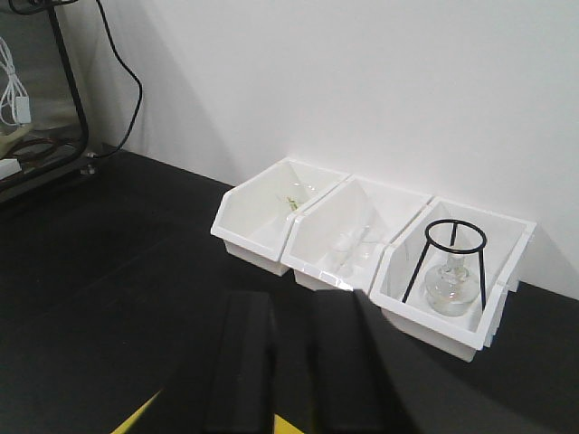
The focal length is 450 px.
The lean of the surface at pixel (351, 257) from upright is 86 deg.
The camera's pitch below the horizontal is 32 deg.
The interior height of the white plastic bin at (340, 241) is 10.4 cm.
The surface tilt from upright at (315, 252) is 8 deg.
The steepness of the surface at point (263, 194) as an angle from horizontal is 82 deg.
